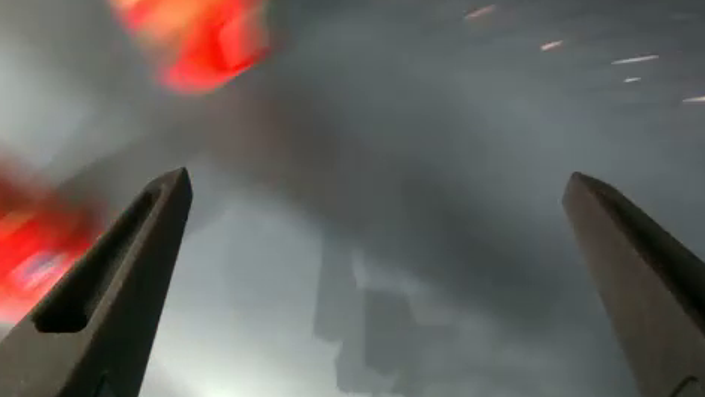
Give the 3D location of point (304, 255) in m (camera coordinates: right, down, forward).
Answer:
(-0.029, 0.034, 0.291)

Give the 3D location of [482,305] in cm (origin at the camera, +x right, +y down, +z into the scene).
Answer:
(7.3, 6.1, 27.9)

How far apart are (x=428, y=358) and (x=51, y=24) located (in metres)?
0.33

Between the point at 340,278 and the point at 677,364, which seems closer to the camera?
the point at 677,364

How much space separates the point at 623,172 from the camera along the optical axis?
0.985 ft

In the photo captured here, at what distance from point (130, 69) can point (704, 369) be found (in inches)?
13.50

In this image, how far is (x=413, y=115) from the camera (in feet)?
1.04

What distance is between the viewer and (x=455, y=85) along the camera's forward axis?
322 millimetres

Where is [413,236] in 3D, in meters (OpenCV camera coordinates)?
(0.036, 0.023, 0.295)

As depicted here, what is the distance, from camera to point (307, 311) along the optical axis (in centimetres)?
27.7

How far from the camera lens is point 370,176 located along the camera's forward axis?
307mm

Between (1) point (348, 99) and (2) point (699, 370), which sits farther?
(1) point (348, 99)

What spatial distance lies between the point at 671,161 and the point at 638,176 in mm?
21

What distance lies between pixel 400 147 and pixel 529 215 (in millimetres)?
89

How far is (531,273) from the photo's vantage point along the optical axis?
0.935 feet

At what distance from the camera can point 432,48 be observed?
32.8 cm

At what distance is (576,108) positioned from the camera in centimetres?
31.2

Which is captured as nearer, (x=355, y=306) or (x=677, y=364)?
(x=677, y=364)

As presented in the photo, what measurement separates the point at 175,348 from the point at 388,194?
0.15 metres

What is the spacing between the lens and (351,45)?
331 mm

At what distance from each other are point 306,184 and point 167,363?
128 millimetres
